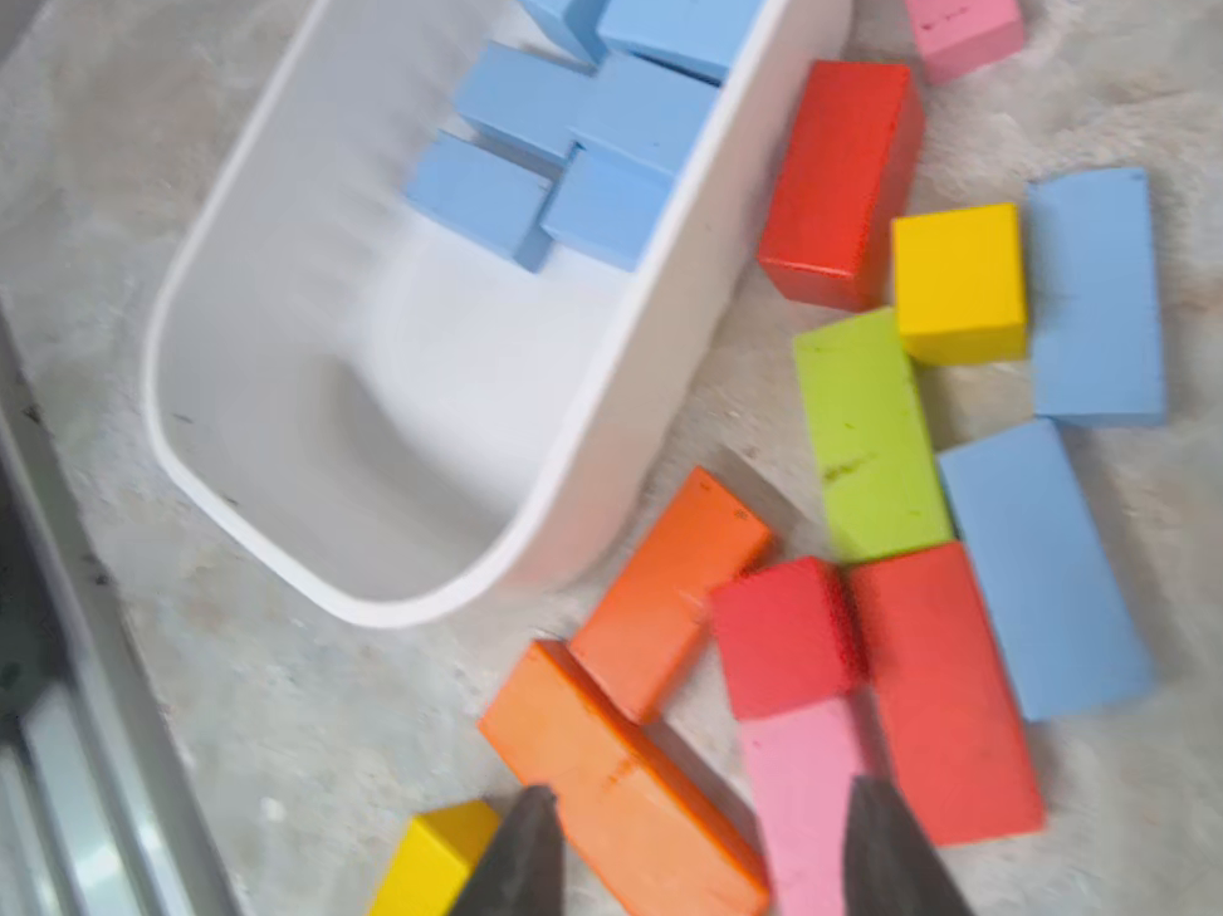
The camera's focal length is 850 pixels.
width of the blue block at 1070,641 - 0.029 meters
the green brick at 885,509 real width - 0.029 meters
nearer the camera, the green brick at 885,509 or the white tray - the green brick
the yellow cube at 953,253 depth (from camera) - 0.214 meters
the green brick at 885,509 size along longest axis - 0.059 meters
